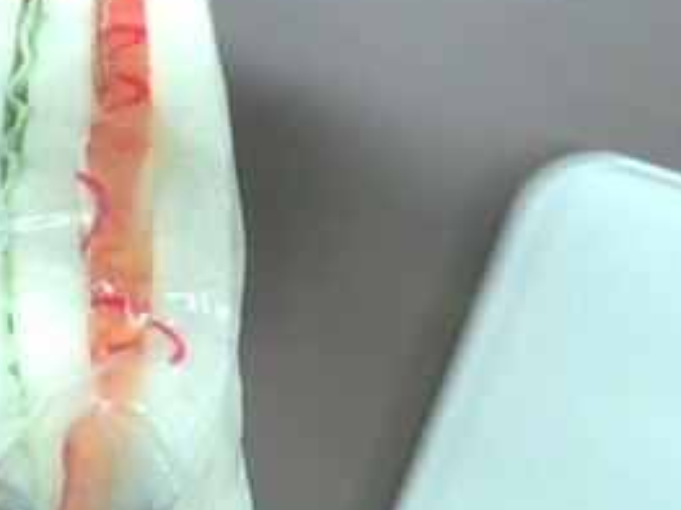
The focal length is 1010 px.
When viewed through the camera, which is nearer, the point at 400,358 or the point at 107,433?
the point at 107,433

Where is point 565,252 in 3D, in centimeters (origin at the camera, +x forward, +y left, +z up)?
(43.7, -9.0, 0.2)

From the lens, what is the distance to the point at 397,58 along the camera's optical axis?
1.356 ft

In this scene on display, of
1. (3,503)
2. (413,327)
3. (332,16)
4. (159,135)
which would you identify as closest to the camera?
(3,503)

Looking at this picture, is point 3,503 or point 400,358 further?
point 400,358

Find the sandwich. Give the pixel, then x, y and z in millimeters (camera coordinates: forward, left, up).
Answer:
(89, 221), at (148, 38, 5)

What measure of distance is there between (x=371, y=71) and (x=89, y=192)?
27.7cm

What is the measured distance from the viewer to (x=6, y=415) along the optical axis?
0.446 feet

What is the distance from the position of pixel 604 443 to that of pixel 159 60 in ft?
1.14

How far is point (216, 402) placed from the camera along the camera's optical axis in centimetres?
14.4

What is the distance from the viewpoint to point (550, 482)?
0.47 m

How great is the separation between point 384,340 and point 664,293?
115 millimetres

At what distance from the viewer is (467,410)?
1.501 feet

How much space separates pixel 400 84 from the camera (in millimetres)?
417

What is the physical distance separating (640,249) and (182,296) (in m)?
0.32

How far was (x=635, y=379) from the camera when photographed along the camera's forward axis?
1.491 ft

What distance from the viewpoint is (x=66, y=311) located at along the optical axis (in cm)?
14.1

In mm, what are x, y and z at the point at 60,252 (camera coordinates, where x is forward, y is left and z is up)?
(145, 41, 0)
